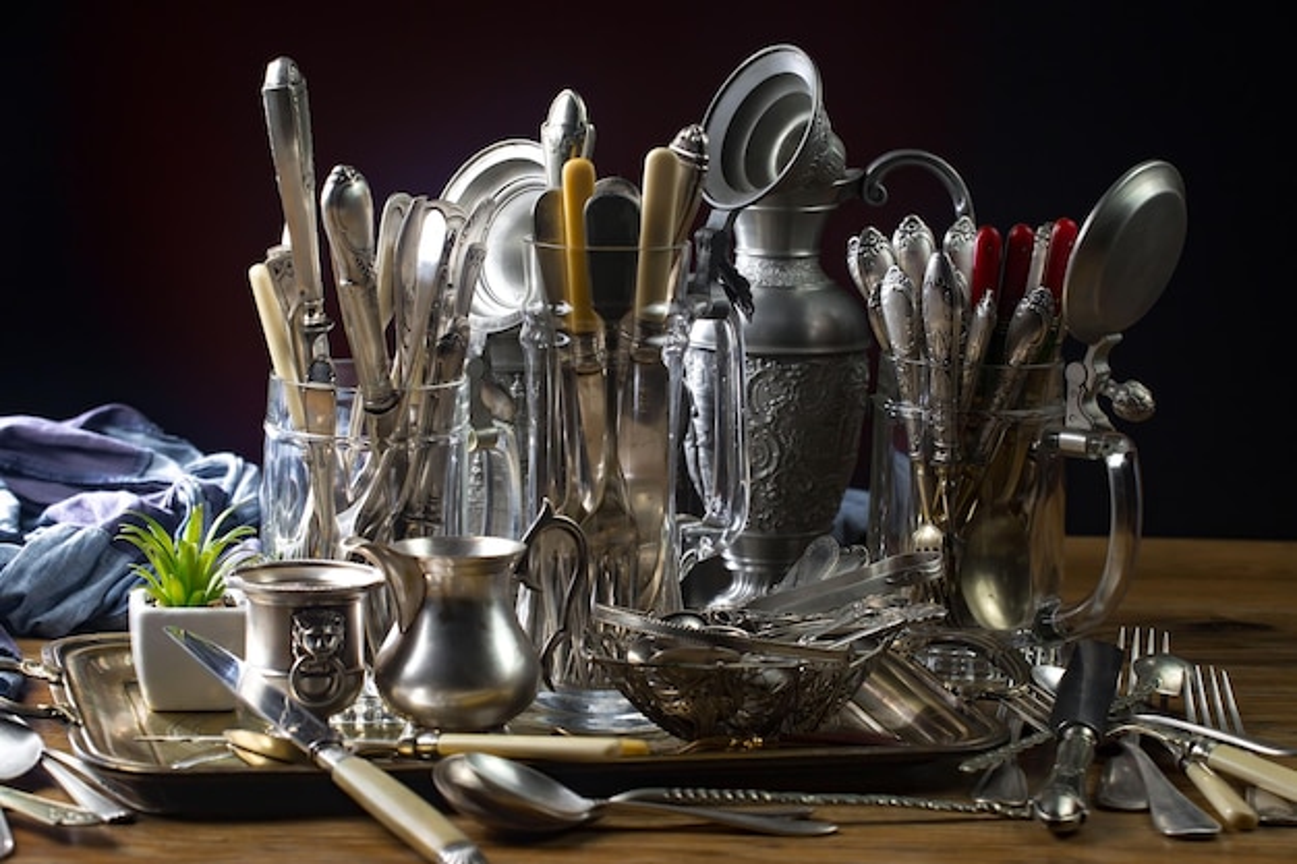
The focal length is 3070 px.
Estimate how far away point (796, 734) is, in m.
1.34
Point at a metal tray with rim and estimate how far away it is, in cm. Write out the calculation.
Pixel: (307, 790)
Edge pixels: (75, 740), (1003, 740)
Span in the image = 1003 - 75 = 928 px
True span ≈ 39.9 cm
Distance = focal length × true span / span in the image = 3070 × 39.9 / 928 = 132.0 cm
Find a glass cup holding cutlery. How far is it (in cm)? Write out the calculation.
Pixel: (622, 442)
Edge pixels: (606, 686), (622, 247)
Span in the image = √((622 - 606)² + (686 - 247)²) = 439 px
True span ≈ 20.1 cm
Distance = focal length × true span / span in the image = 3070 × 20.1 / 439 = 140.6 cm
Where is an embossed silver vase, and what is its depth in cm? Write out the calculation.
Pixel: (786, 307)
Edge pixels: (773, 46), (777, 581)
Span in the image = √((777 - 773)² + (581 - 46)²) = 535 px
True span ≈ 28.3 cm
Distance = focal length × true span / span in the image = 3070 × 28.3 / 535 = 162.4 cm
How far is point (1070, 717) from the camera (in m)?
1.36
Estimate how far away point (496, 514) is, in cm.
157.0
